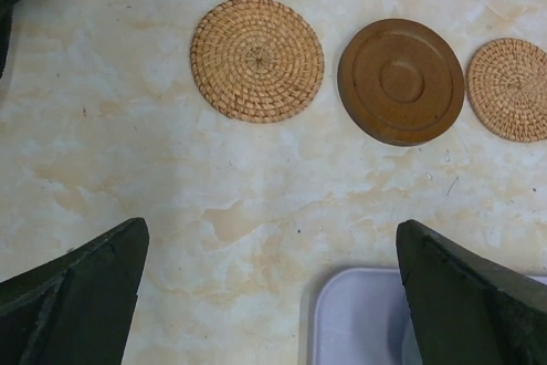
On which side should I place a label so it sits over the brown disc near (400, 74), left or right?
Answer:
right
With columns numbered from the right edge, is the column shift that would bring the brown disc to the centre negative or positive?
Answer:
positive
